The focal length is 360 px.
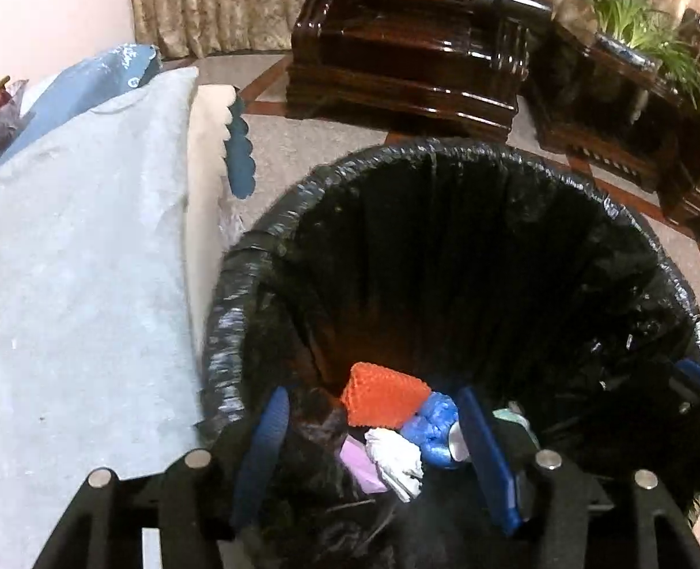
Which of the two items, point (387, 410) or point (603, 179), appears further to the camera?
point (603, 179)

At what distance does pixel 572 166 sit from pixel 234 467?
4.973 feet

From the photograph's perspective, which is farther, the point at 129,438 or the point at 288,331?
the point at 288,331

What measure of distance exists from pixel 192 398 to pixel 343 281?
14.9 centimetres

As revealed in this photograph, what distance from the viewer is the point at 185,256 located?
213mm

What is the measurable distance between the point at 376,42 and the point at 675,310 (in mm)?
1085

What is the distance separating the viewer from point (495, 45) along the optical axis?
876 millimetres

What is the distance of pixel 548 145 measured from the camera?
1.21m

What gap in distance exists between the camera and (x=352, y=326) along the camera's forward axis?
0.33 meters

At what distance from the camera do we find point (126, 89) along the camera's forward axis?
63.4 centimetres

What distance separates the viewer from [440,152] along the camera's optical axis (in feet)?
0.81

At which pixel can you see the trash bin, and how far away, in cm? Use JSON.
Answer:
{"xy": [233, 296], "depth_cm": 16.9}

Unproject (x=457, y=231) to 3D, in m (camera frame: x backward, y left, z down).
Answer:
(-0.286, -0.089, -0.045)

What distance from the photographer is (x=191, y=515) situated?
53 millimetres

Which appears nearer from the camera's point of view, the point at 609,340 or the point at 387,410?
the point at 609,340

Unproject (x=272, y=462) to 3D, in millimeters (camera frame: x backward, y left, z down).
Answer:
(-91, 23, 50)

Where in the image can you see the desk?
[55, 285]

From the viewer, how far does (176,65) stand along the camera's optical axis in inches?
68.49

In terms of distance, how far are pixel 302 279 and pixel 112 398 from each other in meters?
0.14
